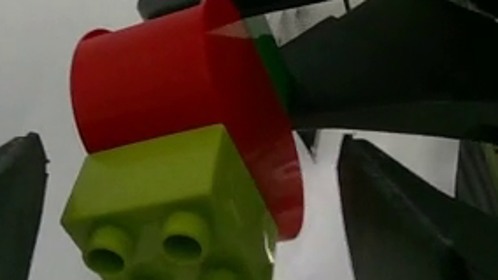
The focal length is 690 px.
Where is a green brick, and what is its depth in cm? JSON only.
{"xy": [167, 216], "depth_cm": 12.4}
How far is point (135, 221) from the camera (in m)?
0.12
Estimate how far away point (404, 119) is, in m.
0.17
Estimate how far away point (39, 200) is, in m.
0.15
